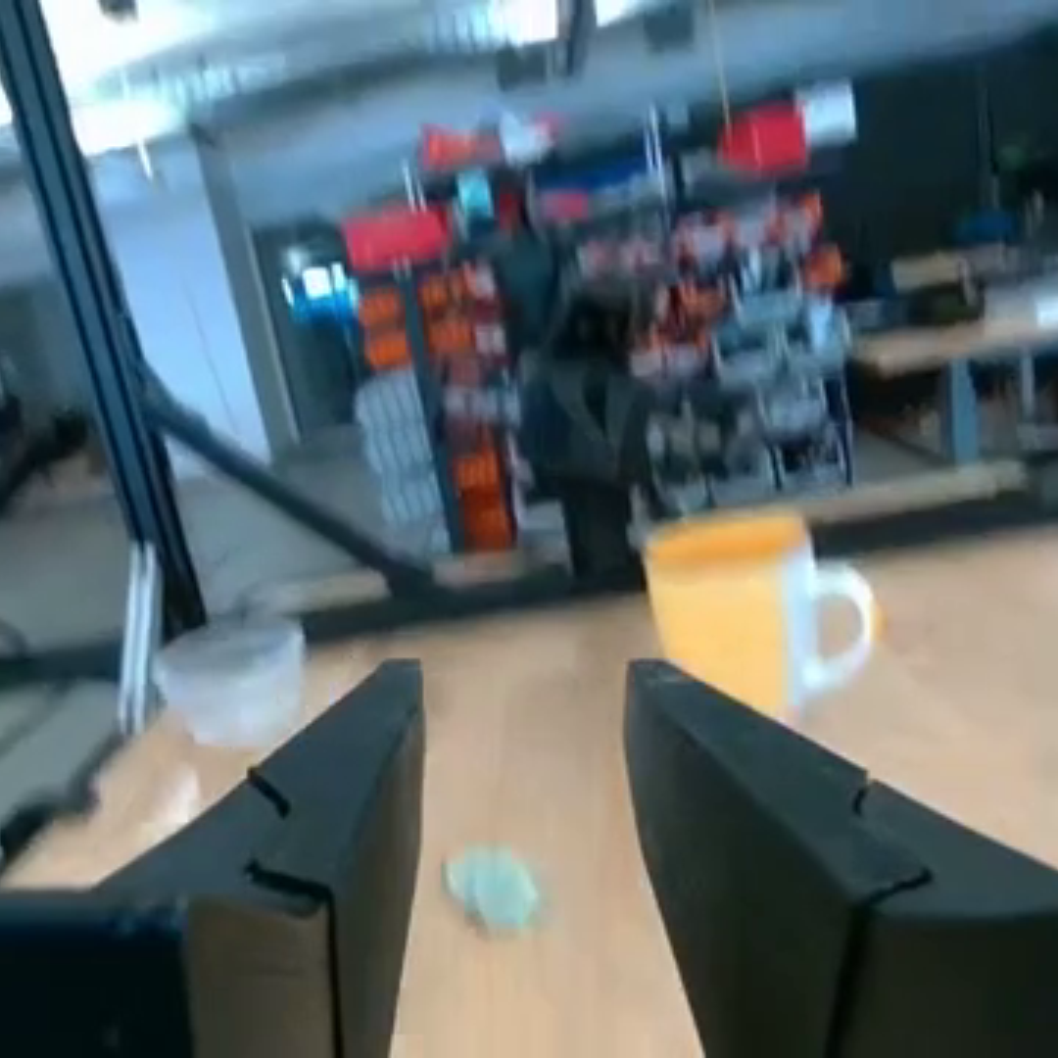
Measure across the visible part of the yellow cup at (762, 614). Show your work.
Physical size ≈ 12.0 cm
Edges: (670, 527), (839, 686)
Apparent size = √((839 - 670)² + (686 - 527)²) = 232 px
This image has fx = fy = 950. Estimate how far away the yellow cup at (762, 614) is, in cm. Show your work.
Distance from the camera = focal length × physical size / apparent size = 950 × 12.0 / 232 = 49.1 cm
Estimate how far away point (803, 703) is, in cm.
51.7
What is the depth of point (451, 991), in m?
0.365
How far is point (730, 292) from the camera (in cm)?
229.6
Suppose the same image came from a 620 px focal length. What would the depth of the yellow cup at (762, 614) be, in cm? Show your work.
Distance from the camera = focal length × physical size / apparent size = 620 × 12.0 / 232 = 32.1 cm
